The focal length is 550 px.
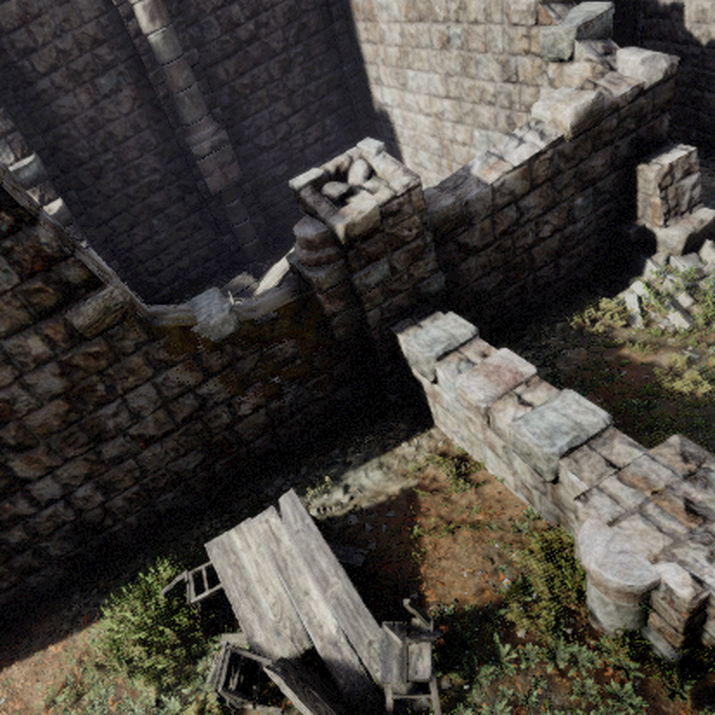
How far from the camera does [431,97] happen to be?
45.1ft

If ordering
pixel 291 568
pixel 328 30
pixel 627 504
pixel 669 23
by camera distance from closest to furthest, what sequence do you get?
pixel 627 504
pixel 291 568
pixel 669 23
pixel 328 30

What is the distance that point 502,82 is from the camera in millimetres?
11546

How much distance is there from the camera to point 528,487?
6853mm

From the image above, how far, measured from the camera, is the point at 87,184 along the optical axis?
571 inches

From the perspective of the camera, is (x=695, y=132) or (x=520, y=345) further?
(x=695, y=132)

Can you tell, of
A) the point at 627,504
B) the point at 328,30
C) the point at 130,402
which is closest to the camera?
the point at 627,504

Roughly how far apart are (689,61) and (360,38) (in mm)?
7529

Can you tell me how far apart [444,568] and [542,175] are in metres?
6.10

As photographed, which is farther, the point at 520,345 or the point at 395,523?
the point at 520,345

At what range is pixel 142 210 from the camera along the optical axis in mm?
15408

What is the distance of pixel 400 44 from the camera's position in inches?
546

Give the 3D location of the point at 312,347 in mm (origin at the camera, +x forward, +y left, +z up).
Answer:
(8460, 714, 106)

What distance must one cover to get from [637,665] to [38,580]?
822 centimetres

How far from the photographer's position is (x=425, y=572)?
6789mm

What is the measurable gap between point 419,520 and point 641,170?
6773mm

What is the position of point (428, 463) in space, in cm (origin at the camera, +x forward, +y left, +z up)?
(830, -104, -164)

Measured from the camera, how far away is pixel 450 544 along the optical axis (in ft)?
23.0

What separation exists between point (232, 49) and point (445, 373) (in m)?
11.7

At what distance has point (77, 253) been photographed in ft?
21.3

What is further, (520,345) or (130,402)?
(520,345)

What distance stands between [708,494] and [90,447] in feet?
24.0

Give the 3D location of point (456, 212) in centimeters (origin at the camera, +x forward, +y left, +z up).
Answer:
(858, -139, 205)
